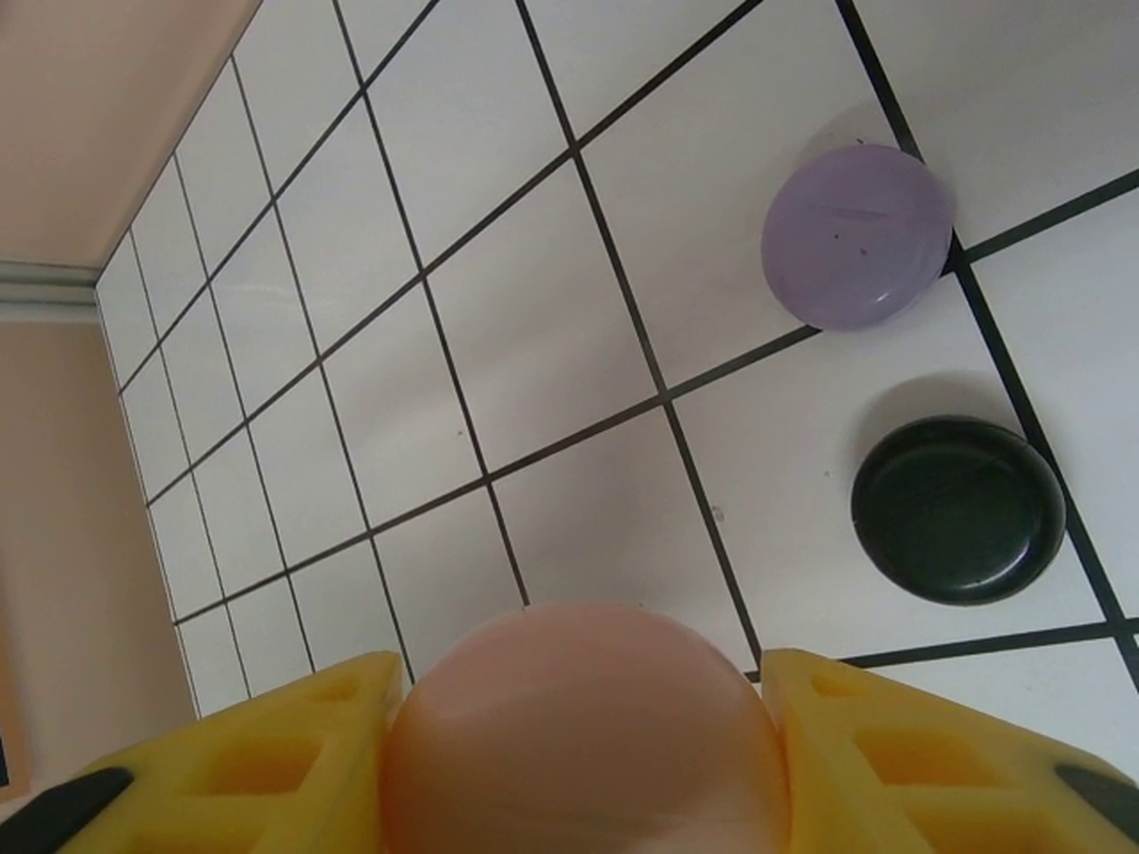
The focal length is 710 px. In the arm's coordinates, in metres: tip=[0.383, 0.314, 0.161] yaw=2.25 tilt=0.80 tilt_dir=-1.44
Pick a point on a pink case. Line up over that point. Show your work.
Pink case: pixel (586, 728)
Where the gripper would land: (584, 693)
Offset right in the picture: about 0.011 m
Offset up in the picture: about 0.004 m
Picture right, in the arm's axes = (cos(yaw), sin(yaw)) = (cos(2.25), sin(2.25)) = (-0.628, 0.778)
Picture up, in the arm's axes = (-sin(yaw), cos(yaw)) = (-0.778, -0.628)
Move = offset right * picture right + offset up * picture up = 0.011 * (-0.628, 0.778) + 0.004 * (-0.778, -0.628) = (-0.010, 0.006) m
Goal = tip + move = (0.383, 0.314) + (-0.010, 0.006) = (0.373, 0.320) m
Length of the move = sqrt((-0.010)^2 + 0.006^2) = 0.012 m
Lined up before moving (within 0.02 m)? 0.012 < 0.02, so yes
